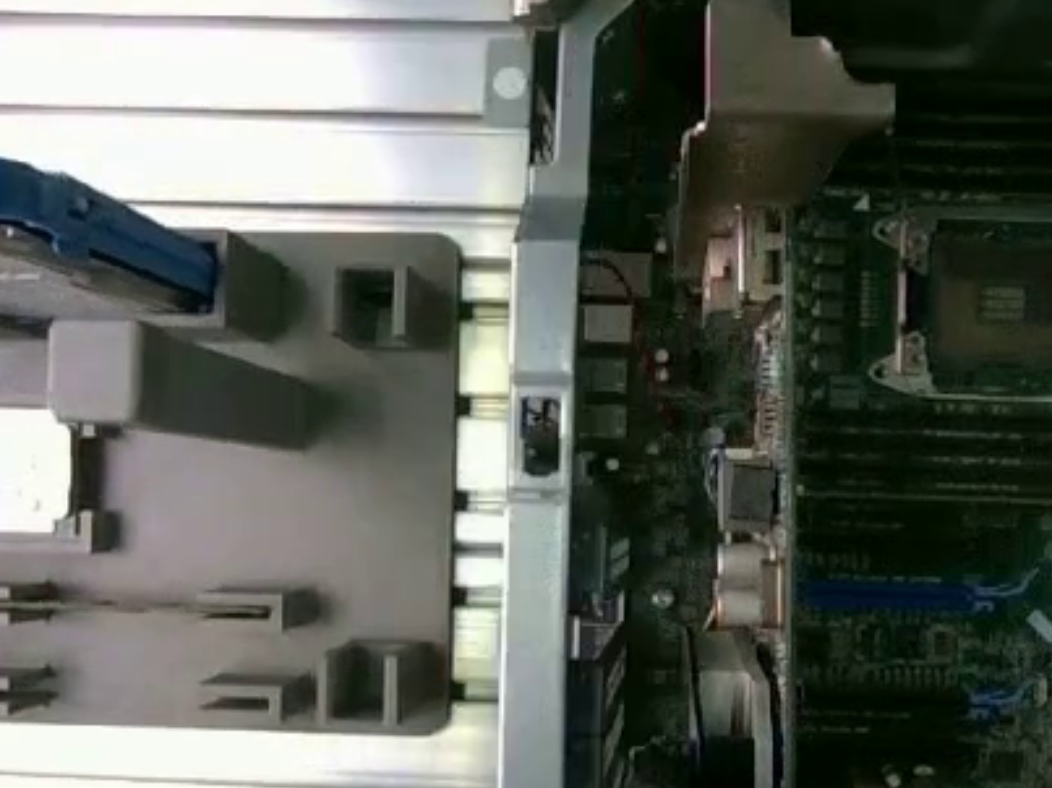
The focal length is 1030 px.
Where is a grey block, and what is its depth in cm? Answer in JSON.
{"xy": [121, 371], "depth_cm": 28.5}
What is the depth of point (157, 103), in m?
0.437
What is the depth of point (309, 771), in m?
0.428
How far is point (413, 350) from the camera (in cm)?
42.5
